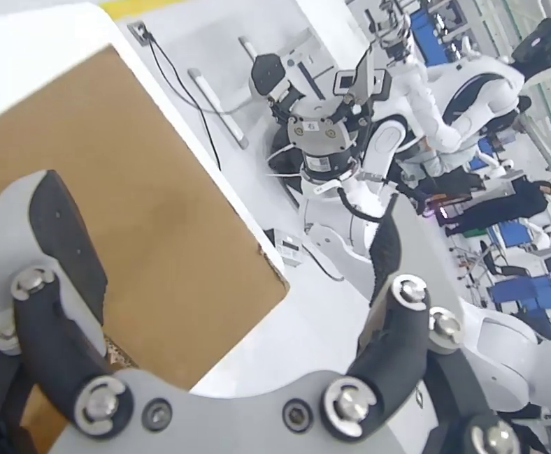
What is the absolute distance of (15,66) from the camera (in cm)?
34.3

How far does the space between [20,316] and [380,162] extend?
77.92 inches

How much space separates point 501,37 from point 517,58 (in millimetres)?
5437

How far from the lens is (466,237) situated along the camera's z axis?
5.530 metres

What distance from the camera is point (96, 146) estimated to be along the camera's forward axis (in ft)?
0.578

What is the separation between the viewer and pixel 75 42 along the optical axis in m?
0.418

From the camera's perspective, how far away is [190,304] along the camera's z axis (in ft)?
0.720

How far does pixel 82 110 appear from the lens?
16.8 centimetres

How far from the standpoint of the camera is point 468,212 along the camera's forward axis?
5.042 m

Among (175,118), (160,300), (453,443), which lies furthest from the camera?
(175,118)

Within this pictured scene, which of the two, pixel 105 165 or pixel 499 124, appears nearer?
pixel 105 165

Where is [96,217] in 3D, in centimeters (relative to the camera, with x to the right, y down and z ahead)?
(-10.2, -0.4, 18.0)

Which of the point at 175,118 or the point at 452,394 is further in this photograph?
the point at 175,118

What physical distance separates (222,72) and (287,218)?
3.099ft

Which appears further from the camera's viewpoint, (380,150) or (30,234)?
(380,150)

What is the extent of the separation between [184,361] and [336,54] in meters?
1.368

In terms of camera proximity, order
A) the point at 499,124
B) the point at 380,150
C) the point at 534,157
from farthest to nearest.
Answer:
the point at 534,157 → the point at 380,150 → the point at 499,124

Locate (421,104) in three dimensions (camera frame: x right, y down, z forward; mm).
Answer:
(575, -483, 1337)

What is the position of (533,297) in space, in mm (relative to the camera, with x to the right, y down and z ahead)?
(3765, 1020, 5391)

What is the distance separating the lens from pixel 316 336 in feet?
6.017

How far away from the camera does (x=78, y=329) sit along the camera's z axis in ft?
0.248

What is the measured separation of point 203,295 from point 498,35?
7.313 metres

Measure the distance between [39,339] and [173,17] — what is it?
202.2cm
